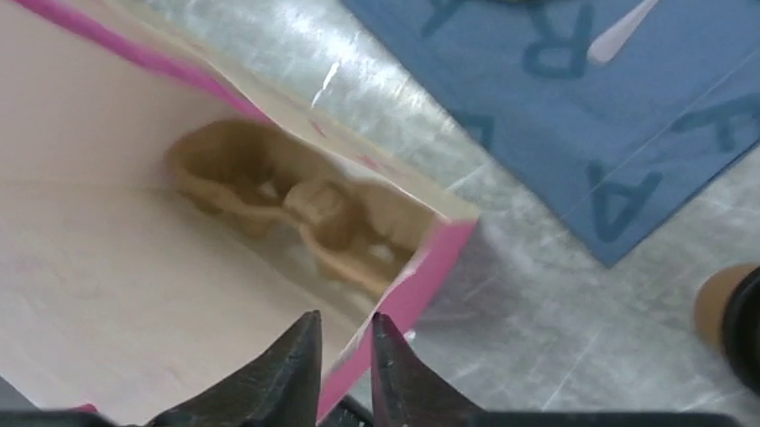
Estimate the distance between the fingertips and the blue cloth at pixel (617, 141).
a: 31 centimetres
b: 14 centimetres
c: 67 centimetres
a
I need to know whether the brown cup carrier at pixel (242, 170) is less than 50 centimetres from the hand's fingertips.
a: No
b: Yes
b
